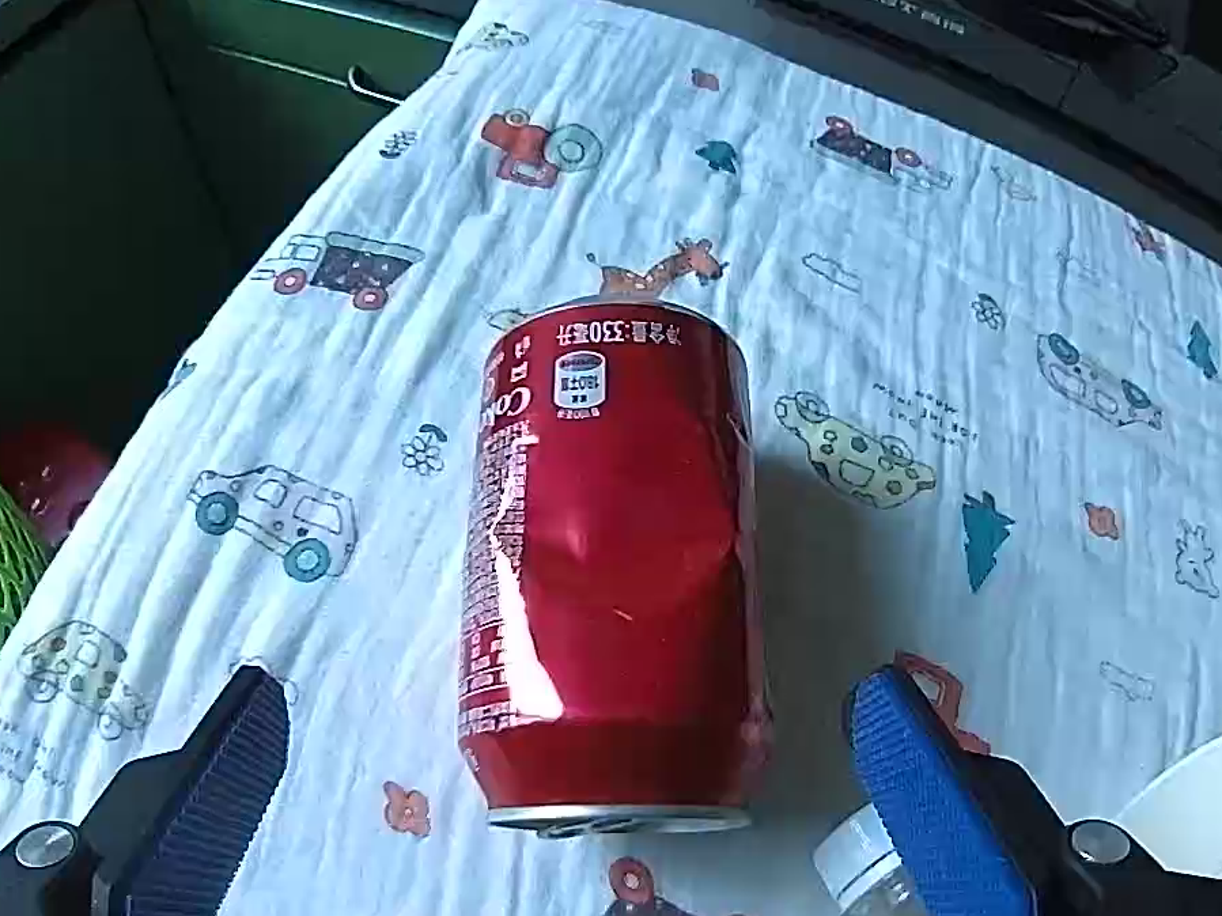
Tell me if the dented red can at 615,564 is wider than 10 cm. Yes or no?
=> no
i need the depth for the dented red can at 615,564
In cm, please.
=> 15.4 cm
